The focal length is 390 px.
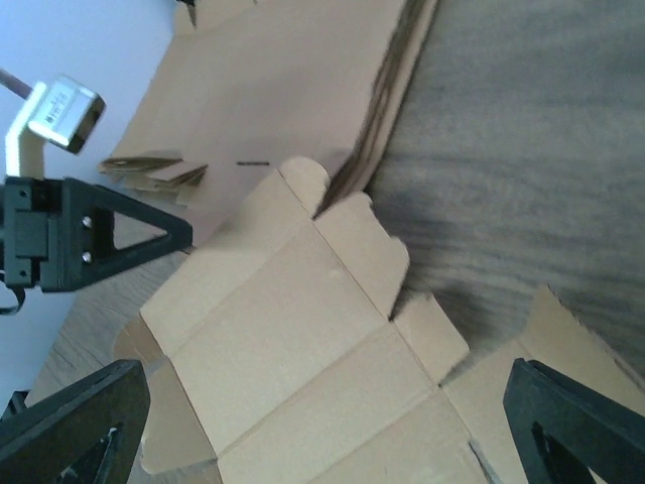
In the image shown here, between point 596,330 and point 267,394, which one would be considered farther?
point 267,394

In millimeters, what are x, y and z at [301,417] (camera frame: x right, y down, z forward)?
(-13, 123, 274)

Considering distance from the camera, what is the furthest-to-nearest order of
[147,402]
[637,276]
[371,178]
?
[371,178] > [637,276] > [147,402]

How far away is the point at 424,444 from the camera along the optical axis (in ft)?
0.72

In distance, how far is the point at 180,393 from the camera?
1.054ft

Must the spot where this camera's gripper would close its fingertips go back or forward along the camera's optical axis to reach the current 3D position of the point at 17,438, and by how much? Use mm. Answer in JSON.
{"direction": "back", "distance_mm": 36}

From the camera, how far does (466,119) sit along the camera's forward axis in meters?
0.28

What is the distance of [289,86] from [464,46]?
19.1 cm

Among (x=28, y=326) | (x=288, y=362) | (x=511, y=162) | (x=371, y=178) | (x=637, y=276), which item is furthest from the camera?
(x=28, y=326)

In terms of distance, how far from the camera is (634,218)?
7.80 inches

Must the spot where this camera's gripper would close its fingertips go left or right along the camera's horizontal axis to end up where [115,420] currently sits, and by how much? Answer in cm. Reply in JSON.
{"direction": "left", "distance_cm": 4.5}

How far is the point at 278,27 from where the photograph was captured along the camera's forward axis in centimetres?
49.9

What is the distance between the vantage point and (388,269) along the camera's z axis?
0.26m

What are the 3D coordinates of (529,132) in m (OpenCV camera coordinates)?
(0.134, -0.070, 0.250)

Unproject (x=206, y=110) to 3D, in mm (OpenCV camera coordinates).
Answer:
(-157, -181, 538)

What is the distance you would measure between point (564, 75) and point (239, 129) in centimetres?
33.3

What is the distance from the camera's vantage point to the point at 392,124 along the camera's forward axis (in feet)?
1.05

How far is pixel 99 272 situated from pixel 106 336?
308mm

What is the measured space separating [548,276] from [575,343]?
0.130 feet

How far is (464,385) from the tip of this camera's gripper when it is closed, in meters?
0.15

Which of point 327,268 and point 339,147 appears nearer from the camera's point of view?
point 327,268

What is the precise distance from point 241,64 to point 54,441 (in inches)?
21.22

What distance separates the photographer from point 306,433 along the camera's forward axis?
0.876ft

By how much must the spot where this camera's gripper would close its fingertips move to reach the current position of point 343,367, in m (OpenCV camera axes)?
(0.014, 0.051, 0.173)

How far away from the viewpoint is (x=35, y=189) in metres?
0.22

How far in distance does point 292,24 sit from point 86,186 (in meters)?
0.36

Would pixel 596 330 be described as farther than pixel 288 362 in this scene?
No
